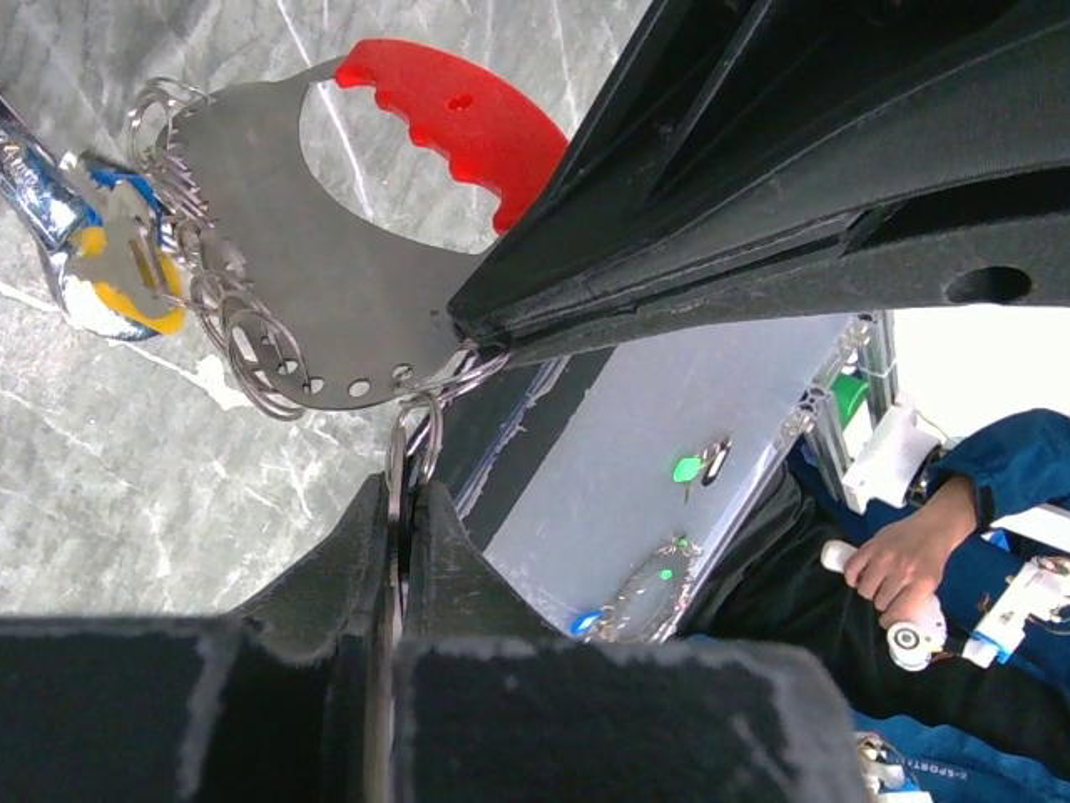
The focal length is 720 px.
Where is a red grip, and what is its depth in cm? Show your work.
Location: (470, 116)
Endpoints: (424, 147), (492, 73)
Size in pixels = √((492 - 424)² + (147 - 73)²) = 100 px
True size ≈ 2.4 cm
Depth = focal length × true size / size in pixels = 720 × 2.4 / 100 = 17.3 cm
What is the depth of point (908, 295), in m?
0.10
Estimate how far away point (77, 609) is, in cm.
30.2
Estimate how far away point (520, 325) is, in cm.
12.8
